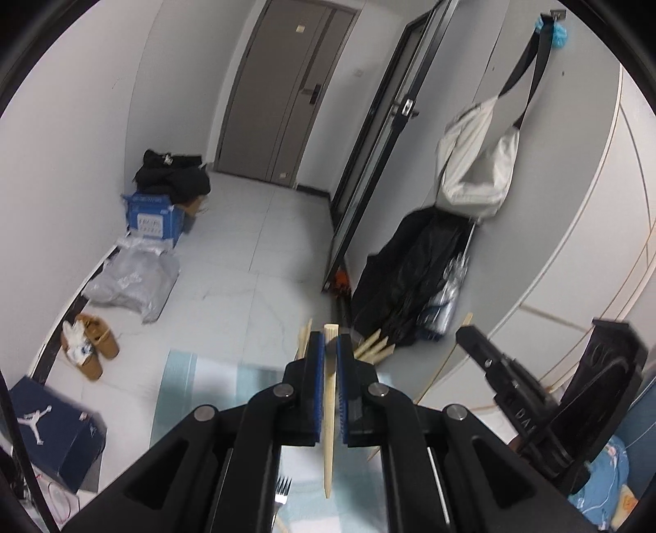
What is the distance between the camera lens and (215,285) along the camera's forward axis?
1.12 meters

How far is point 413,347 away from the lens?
72.9 cm

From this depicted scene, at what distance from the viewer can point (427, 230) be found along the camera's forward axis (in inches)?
22.46

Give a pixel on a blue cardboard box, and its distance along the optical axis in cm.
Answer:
(154,215), 102.6 cm

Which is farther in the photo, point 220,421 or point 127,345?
point 127,345

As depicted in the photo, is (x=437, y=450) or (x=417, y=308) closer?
(x=437, y=450)

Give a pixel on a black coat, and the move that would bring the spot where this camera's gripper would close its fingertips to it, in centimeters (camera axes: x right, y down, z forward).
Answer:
(410, 279), offset (19.9, -3.6, 45.5)

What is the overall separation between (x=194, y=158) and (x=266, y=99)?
1.14 metres

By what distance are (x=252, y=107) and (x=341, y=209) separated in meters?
1.32

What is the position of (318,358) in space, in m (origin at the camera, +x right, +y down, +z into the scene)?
(-0.004, 0.032, 0.100)

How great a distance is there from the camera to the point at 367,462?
35.1 centimetres

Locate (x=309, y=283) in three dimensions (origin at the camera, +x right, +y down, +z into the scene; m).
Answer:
(-0.098, 0.020, 1.381)

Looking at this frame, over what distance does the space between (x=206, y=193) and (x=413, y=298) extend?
54.93 inches

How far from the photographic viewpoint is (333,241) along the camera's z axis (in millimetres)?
1808

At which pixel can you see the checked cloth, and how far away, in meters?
(193, 381), 0.361 meters

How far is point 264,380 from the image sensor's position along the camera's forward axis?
0.42m

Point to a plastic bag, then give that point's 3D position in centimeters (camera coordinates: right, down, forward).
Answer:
[131, 283], at (-74.9, 1.4, 75.5)

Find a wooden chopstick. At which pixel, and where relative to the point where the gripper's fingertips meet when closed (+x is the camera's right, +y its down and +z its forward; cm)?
(329, 414), offset (0.1, 3.7, -1.0)

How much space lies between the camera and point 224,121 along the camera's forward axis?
1923 mm

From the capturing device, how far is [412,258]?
577 millimetres

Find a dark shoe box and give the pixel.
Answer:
(49,431)

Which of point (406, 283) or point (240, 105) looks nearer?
point (406, 283)

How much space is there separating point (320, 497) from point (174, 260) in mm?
1113
